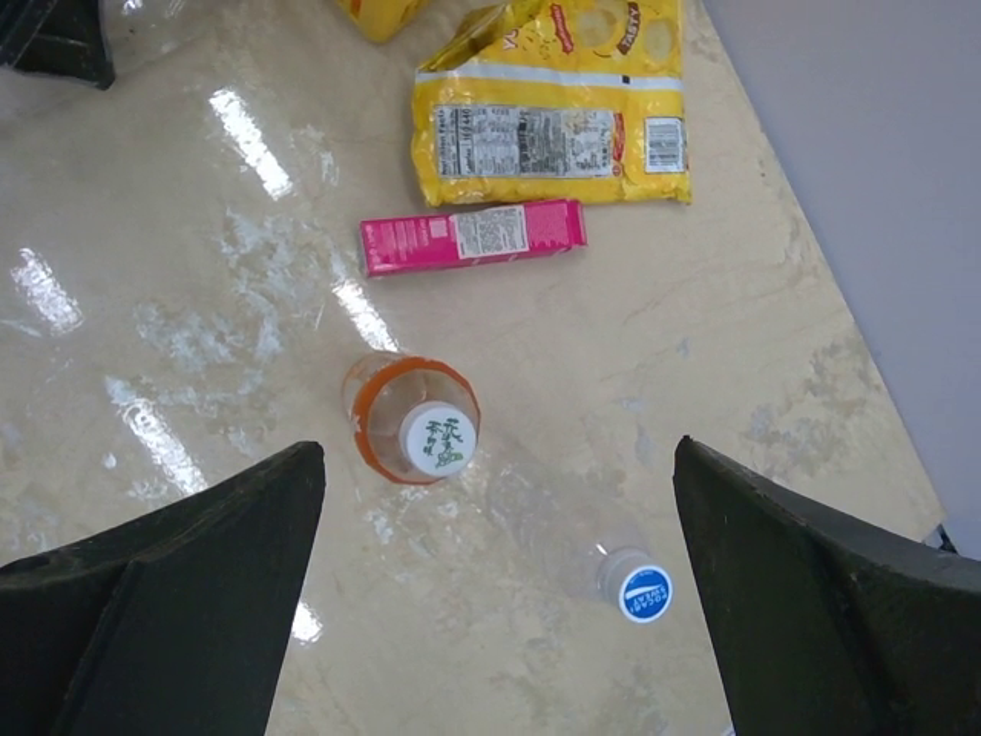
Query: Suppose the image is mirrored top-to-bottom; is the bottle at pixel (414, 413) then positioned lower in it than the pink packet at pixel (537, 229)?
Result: no
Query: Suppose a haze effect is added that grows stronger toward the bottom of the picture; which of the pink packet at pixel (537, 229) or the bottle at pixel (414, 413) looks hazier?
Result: the bottle
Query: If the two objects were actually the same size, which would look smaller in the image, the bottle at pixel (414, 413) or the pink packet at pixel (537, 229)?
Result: the pink packet
